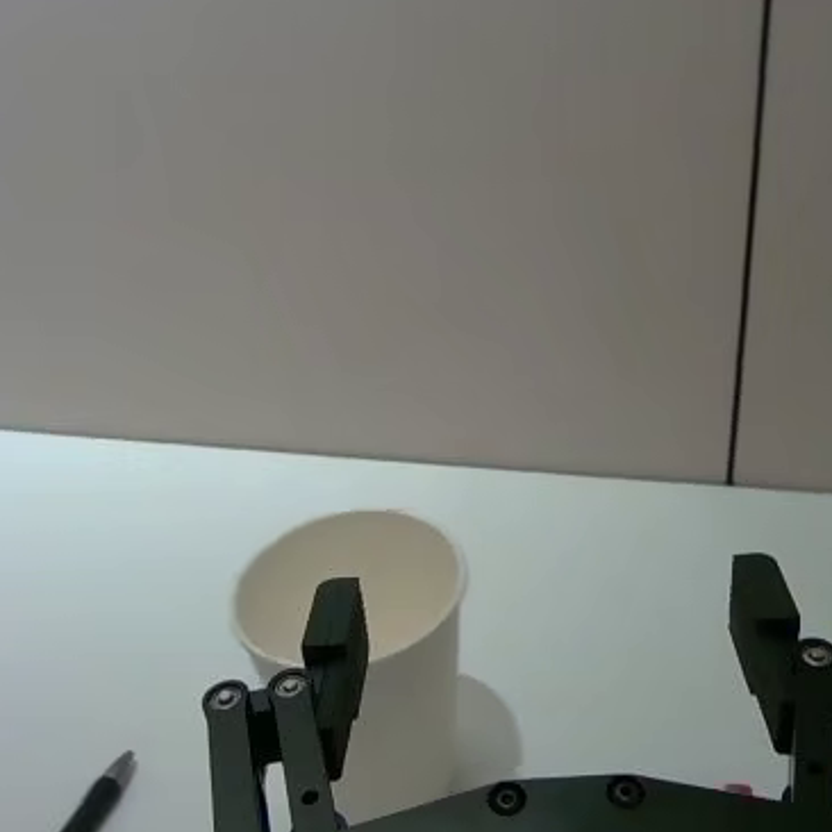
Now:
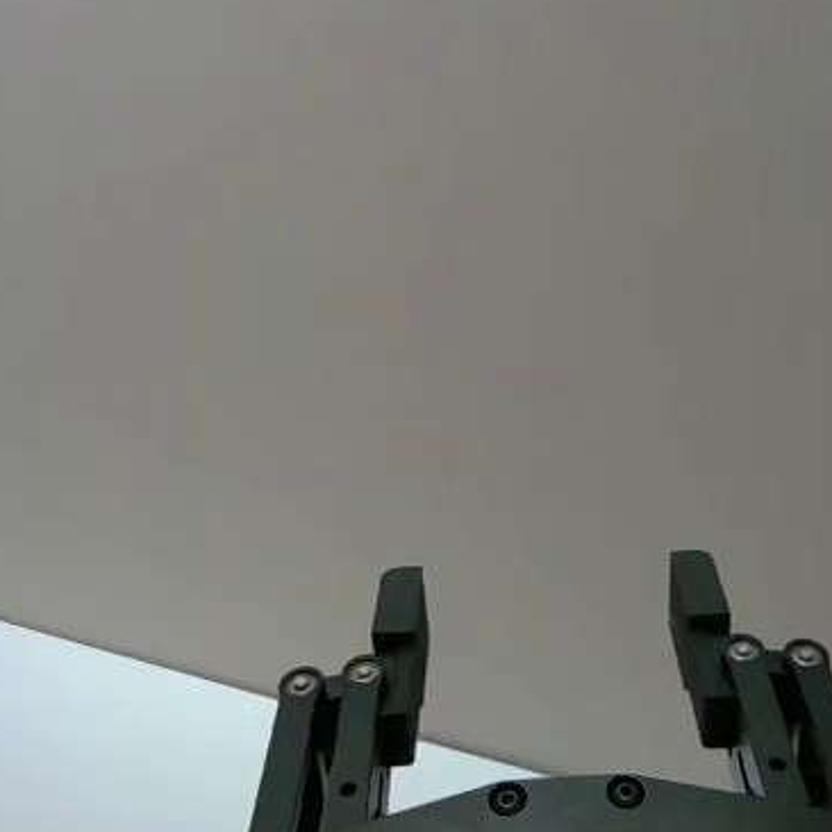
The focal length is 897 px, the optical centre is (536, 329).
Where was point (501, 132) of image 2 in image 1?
[265, 14]
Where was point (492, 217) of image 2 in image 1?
[267, 77]
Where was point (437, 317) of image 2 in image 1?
[236, 154]
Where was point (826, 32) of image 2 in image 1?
out of view
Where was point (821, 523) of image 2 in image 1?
[514, 269]
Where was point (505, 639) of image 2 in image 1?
[319, 380]
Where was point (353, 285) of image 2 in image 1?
[167, 135]
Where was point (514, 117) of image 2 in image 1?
[274, 2]
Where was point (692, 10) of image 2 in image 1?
out of view
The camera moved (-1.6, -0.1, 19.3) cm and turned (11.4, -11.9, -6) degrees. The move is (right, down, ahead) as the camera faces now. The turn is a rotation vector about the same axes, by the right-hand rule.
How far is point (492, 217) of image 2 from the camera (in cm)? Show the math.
Same point in image 1: (267, 77)
Lens distortion: small
Corrected for the turn = (267, 77) rotated by (-11.4, 11.9, 6) degrees = (483, 252)
Parallax in y = 252 − 217 = 35 px
Pixels from centre = 252 − 329 = -77 px
Depth = (focal length × move down − pixels from centre × move ahead) / parallax = (897 × (-0.1) − (-77) × 19.3) / 35 = (-89.7 − (-1486.1)) / 35 = 1396.4 / 35 = 39.9 cm
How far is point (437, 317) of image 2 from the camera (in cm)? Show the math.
Same point in image 1: (236, 154)
Lens distortion: small
Corrected for the turn = (236, 154) rotated by (-11.4, 11.9, 6) degrees = (446, 320)
Parallax in x = 446 − 437 = 9 px, too small to triangulate
Estimated depth ≈ 43.1 cm
